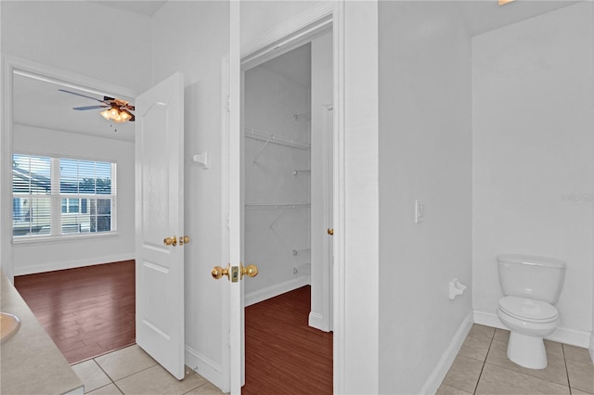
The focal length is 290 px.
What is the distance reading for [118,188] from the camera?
5.55 metres

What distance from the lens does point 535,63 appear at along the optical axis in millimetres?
2547

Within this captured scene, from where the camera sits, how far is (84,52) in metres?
2.08

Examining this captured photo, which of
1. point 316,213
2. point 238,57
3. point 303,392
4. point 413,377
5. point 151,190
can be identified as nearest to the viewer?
point 238,57

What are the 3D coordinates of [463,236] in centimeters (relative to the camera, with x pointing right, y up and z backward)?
(145, -34, -252)

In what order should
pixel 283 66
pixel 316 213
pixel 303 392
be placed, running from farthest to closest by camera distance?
1. pixel 283 66
2. pixel 316 213
3. pixel 303 392

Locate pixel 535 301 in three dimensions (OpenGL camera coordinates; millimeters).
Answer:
(1797, -785, -2170)

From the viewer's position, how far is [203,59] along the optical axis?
6.50ft

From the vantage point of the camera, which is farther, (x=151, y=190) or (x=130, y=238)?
(x=130, y=238)

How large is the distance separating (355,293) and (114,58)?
243 cm

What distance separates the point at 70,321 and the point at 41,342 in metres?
2.48

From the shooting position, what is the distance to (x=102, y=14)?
2191 millimetres

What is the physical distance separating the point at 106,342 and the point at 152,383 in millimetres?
775

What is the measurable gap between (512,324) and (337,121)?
1982 mm

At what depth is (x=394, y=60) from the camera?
4.27 feet

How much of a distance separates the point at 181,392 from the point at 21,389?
1.49m

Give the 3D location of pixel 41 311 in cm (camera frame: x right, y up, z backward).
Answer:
(-253, -112, -286)

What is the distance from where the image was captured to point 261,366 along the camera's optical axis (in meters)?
2.10

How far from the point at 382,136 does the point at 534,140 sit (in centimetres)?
223

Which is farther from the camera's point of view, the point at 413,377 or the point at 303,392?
the point at 303,392

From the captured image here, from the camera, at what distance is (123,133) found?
5348 mm

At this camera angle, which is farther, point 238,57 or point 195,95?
point 195,95

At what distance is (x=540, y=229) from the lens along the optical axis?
8.30 ft
